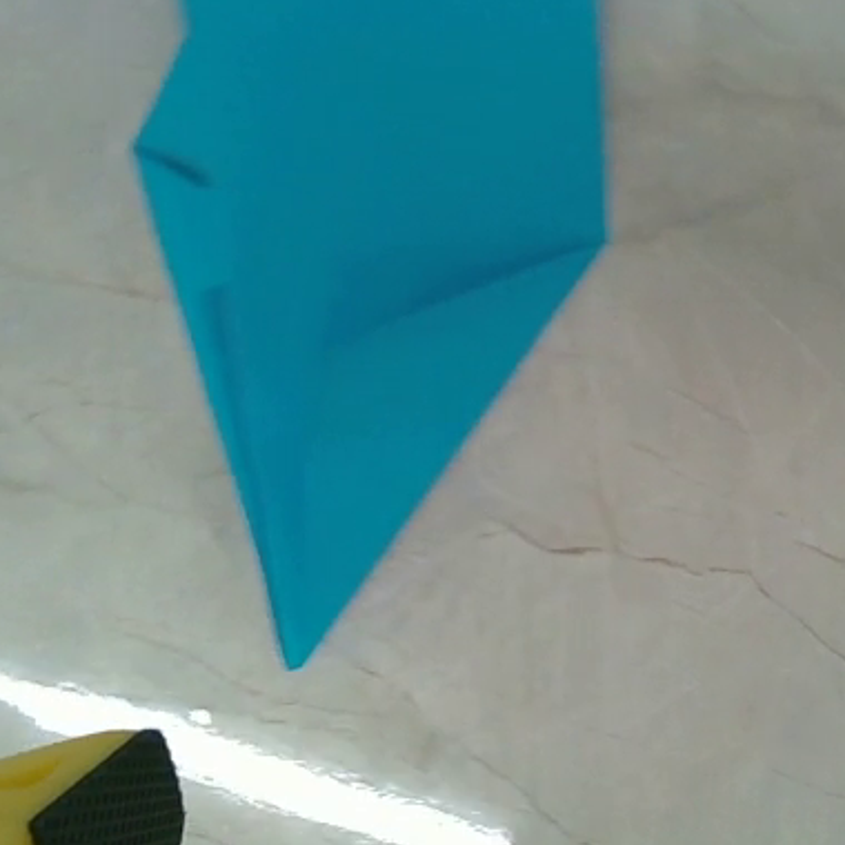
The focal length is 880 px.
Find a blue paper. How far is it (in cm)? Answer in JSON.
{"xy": [370, 150], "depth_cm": 21.3}
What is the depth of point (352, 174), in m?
0.21
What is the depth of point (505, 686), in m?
0.23
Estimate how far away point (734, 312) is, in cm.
22.4
